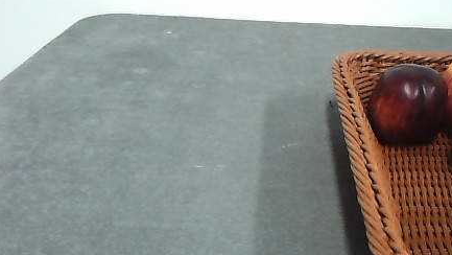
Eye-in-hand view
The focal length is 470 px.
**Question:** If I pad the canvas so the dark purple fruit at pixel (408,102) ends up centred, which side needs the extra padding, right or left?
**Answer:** right

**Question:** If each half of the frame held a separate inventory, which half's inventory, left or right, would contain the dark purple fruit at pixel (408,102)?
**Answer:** right

